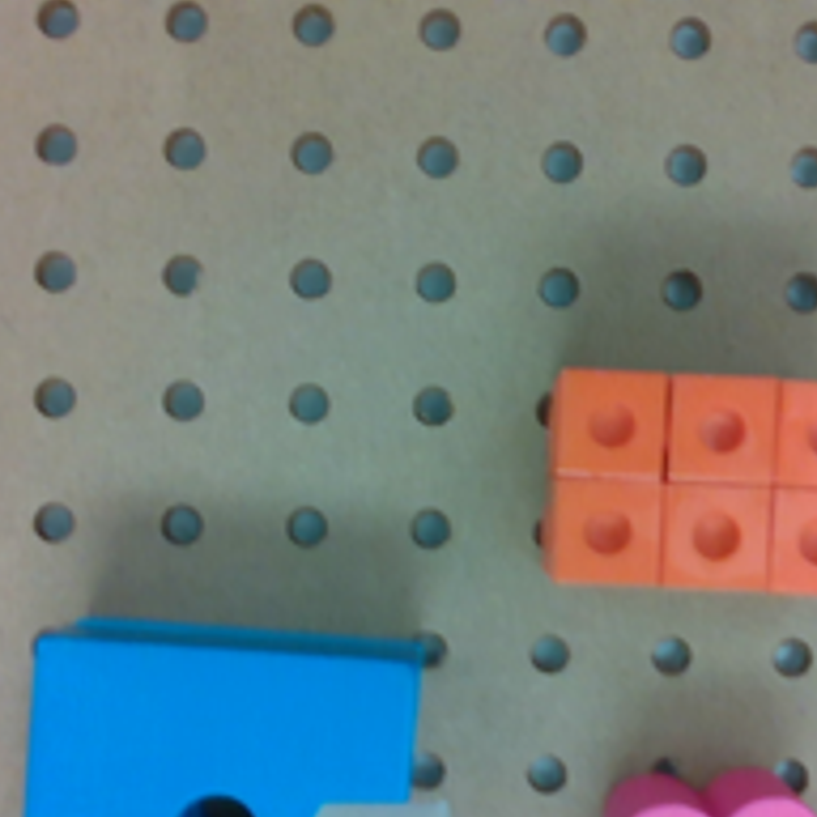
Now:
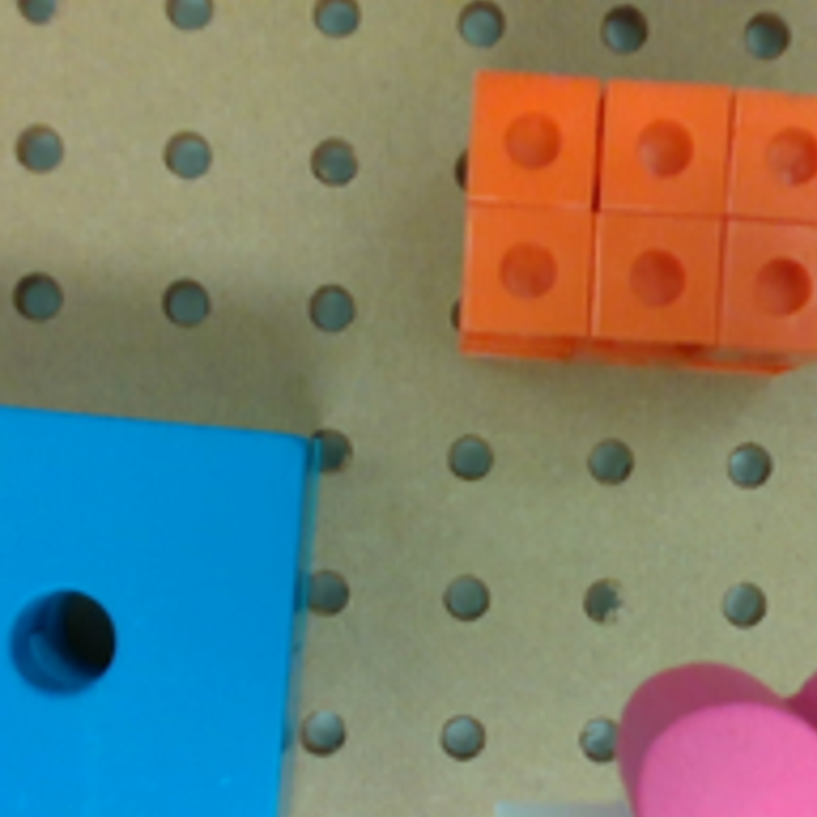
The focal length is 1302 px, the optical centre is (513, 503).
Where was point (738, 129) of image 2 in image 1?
[783, 414]
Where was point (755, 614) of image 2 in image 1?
[798, 786]
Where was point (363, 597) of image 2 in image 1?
[458, 775]
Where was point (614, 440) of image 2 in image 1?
[675, 637]
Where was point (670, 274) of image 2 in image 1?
[727, 532]
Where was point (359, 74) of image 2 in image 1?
[454, 331]
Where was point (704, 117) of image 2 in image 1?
[755, 404]
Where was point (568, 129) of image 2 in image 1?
[641, 415]
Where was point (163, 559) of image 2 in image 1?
[301, 770]
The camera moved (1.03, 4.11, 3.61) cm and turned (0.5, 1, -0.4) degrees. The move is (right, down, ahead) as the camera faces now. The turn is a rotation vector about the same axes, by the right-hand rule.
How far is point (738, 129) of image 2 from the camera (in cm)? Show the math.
Match in image 1: (783, 414)
Lens distortion: small
With the camera's turn undone = (783, 414) rotated by (-0.5, -1, 0.4) degrees = (760, 427)
Parallax in y = 427 − 129 = 298 px
Pixels from centre = 427 − 503 = -76 px
Depth = (focal length × move down − pixels from centre × move ahead) / parallax = (1302 × 4.11 − (-76) × 3.61) / 298 = (5351.22 − (-274.36)) / 298 = 5625.58 / 298 = 18.9 cm
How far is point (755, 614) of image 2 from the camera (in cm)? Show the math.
Match in image 1: (798, 786)
Lens distortion: small
With the camera's turn undone = (798, 786) rotated by (-0.5, -1, 0.4) degrees = (773, 799)
Parallax in y = 799 − 614 = 185 px
Pixels from centre = 799 − 503 = 296 px
Depth = (focal length × move down − pixels from centre × move ahead) / parallax = (1302 × 4.11 − 296 × 3.61) / 185 = (5351.22 − 1068.56) / 185 = 4282.66 / 185 = 23.1 cm
